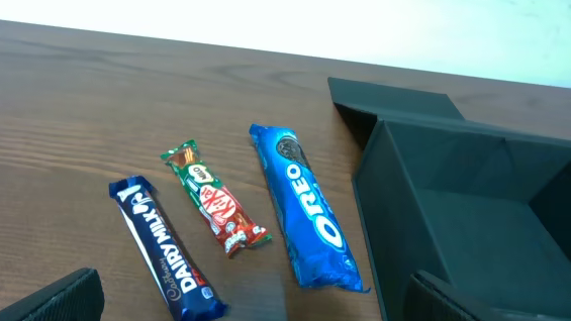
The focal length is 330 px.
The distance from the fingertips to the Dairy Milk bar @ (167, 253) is 151 mm.
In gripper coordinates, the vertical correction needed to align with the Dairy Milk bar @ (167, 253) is 83 mm down.
